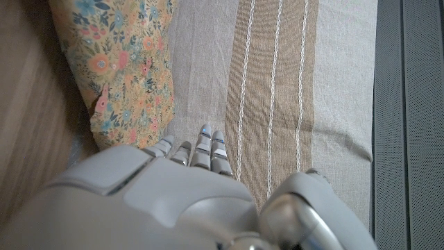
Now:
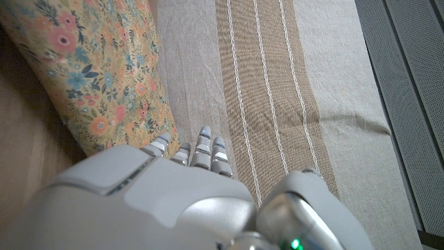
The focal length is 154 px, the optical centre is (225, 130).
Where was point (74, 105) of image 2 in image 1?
[78, 32]
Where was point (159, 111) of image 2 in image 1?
[161, 74]
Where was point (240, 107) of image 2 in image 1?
[241, 96]
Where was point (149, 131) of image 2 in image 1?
[147, 90]
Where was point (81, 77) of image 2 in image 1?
[91, 4]
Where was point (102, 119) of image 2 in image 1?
[104, 58]
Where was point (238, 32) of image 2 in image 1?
[257, 20]
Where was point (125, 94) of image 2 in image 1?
[132, 43]
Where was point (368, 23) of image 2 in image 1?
[381, 53]
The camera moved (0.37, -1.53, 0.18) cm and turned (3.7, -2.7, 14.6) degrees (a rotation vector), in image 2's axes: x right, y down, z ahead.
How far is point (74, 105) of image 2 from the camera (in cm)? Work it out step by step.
Same point in image 1: (78, 32)
Lens distortion: small, but non-square pixels can throw off triangulation
Estimated depth ≈ 14.9 cm
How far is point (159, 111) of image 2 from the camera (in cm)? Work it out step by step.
Same point in image 1: (161, 74)
Lens distortion: small, but non-square pixels can throw off triangulation
Estimated depth ≈ 37.7 cm
